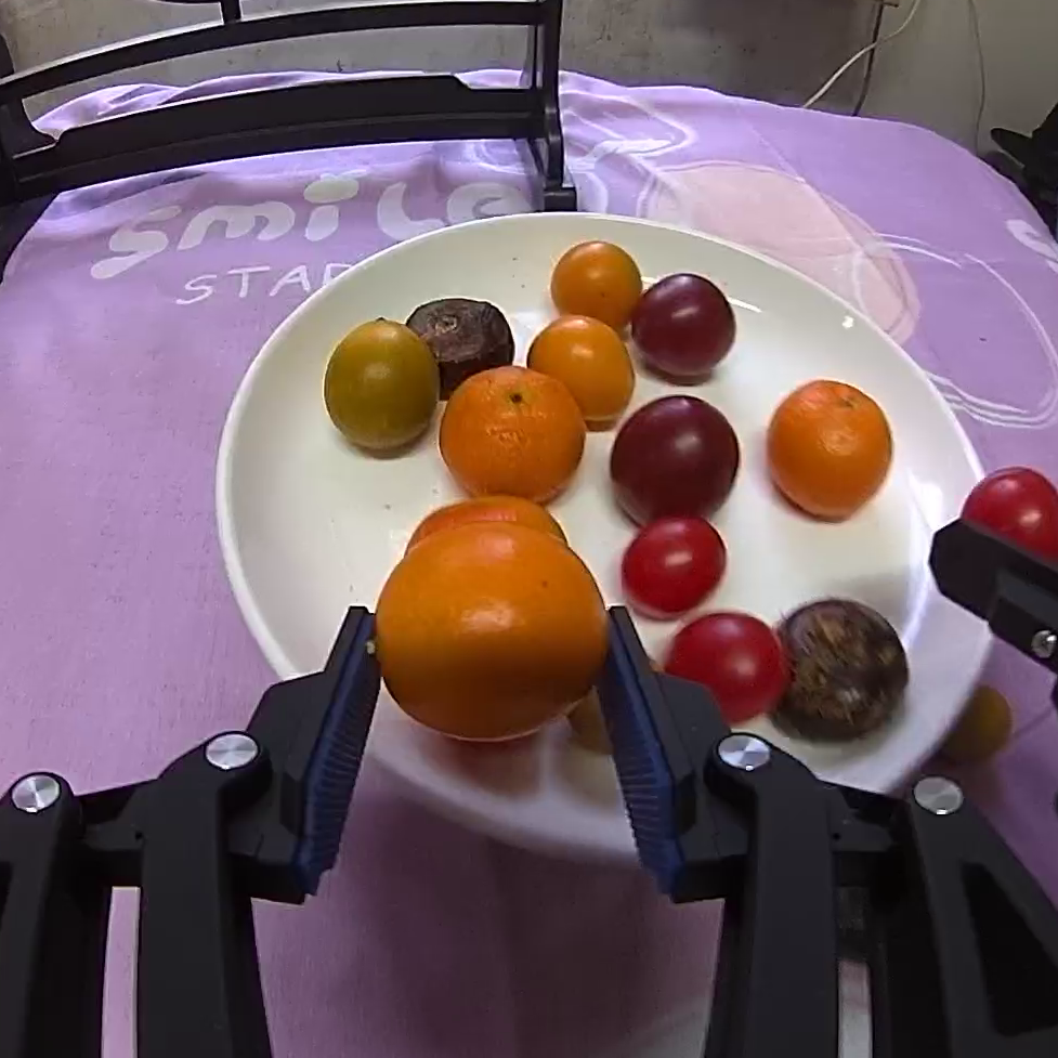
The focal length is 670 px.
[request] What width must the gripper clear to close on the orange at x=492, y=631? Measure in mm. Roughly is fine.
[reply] 36 mm
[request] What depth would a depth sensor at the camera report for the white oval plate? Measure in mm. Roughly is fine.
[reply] 200 mm
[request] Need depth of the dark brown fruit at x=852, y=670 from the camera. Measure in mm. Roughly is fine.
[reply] 147 mm
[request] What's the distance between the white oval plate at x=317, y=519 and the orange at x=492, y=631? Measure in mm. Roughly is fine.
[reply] 117 mm
